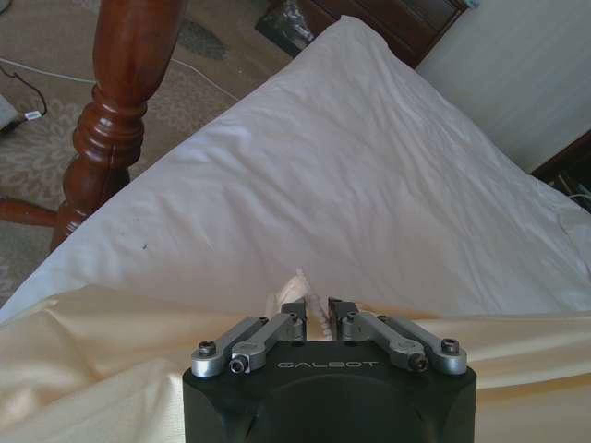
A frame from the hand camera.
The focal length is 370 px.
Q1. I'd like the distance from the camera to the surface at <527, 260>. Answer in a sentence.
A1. The camera sees the surface at <527, 260> at a depth of 0.833 metres.

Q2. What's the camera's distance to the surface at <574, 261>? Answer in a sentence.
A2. Looking through the camera, the surface at <574, 261> is about 1.070 metres away.

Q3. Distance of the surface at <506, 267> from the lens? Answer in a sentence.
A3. The camera's distance to the surface at <506, 267> comes out to 0.742 metres.

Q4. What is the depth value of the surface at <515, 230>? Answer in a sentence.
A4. The distance from the camera to the surface at <515, 230> is 0.933 metres.

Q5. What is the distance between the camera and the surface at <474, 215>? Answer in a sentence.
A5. Relative to the camera, the surface at <474, 215> sits at a depth of 0.819 metres.

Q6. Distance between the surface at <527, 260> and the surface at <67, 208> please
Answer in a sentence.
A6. A string stretched from the surface at <527, 260> to the surface at <67, 208> would measure 0.975 metres.

